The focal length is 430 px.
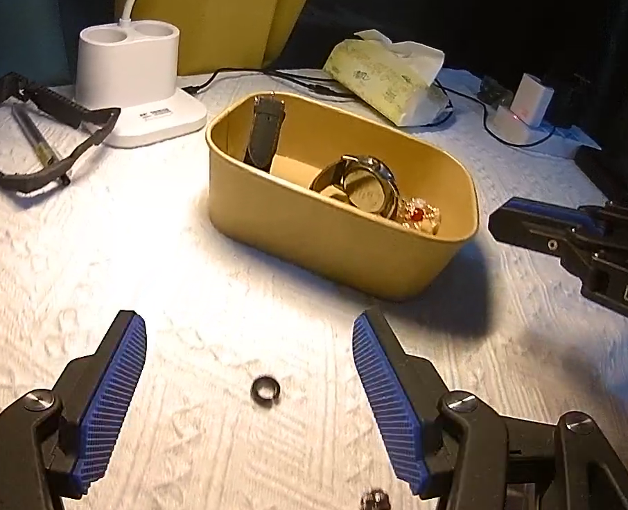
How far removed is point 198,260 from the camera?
231 mm

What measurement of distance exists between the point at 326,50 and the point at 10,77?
0.401 meters

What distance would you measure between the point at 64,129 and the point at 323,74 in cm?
32.6

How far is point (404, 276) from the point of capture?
0.232 m

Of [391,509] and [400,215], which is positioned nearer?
[391,509]

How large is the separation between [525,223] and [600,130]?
0.929 metres

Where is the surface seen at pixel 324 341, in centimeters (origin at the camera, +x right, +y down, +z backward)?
(0.6, 4.5, -21.6)

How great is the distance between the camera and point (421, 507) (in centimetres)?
16.1

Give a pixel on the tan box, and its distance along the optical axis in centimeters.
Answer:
[324, 238], 22.7 centimeters

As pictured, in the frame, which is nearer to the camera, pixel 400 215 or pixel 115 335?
pixel 115 335

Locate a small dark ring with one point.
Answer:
(263, 390)

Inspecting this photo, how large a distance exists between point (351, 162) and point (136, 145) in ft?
0.524

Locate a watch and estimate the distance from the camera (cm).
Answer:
(359, 186), 28.7 cm

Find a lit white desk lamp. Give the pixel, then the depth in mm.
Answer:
(144,78), 307 mm

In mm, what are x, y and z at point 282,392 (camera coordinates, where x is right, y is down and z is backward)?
(-13, 63, -188)

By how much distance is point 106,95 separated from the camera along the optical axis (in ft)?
0.964

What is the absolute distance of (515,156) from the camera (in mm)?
471

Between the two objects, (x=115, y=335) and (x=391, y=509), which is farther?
(x=391, y=509)

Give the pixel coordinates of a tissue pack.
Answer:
(387,78)

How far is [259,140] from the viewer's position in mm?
215

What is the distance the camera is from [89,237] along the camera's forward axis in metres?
0.217

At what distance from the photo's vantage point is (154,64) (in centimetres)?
30.6
